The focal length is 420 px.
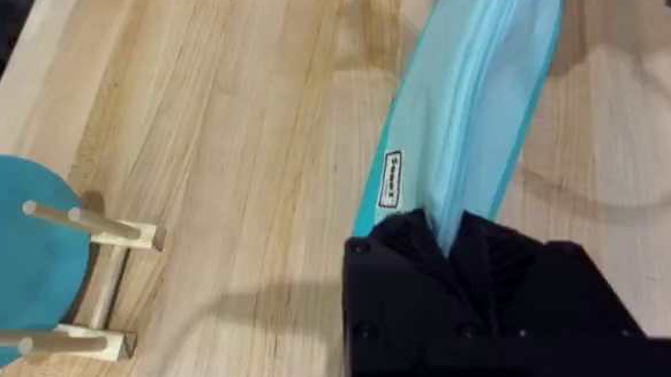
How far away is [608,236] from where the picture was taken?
0.26 meters

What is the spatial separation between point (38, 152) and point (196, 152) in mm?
123

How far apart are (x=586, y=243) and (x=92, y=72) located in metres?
0.38

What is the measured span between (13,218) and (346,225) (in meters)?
0.19

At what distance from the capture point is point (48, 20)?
0.36m

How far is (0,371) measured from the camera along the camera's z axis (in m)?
0.27

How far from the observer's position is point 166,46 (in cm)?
33.7

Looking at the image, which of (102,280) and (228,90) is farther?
(228,90)

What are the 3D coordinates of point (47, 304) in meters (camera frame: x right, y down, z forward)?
(-0.171, 0.069, 0.250)

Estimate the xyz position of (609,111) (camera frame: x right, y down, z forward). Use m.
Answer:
(0.187, -0.053, 0.286)

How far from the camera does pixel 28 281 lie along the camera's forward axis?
0.24 m

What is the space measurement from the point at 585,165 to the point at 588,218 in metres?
0.04

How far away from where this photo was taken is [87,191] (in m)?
0.30

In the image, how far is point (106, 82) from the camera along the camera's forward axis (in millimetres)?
331

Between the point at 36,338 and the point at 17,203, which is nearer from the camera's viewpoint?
the point at 36,338

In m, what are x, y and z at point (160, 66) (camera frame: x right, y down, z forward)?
(-0.137, -0.096, 0.331)

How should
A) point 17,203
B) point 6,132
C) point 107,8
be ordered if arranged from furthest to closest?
point 107,8 > point 6,132 > point 17,203

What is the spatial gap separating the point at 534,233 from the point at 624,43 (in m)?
0.16

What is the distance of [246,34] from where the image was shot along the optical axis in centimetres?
33.4

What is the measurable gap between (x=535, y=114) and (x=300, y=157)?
165 mm

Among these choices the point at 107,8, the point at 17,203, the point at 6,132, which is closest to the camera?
the point at 17,203

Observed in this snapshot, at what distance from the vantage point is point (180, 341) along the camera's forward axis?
262 millimetres
